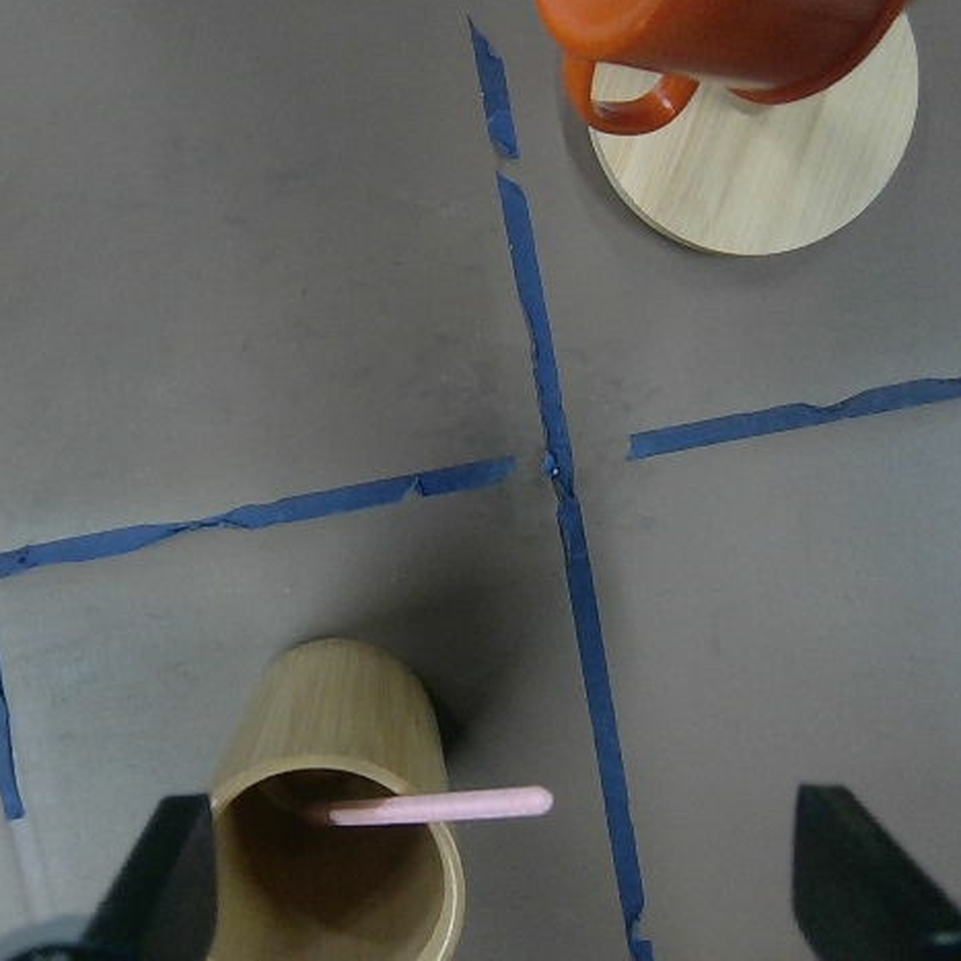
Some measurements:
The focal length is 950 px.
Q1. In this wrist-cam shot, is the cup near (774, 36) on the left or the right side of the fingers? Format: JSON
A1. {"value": "right"}

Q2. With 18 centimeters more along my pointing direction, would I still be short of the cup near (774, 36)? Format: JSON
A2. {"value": false}

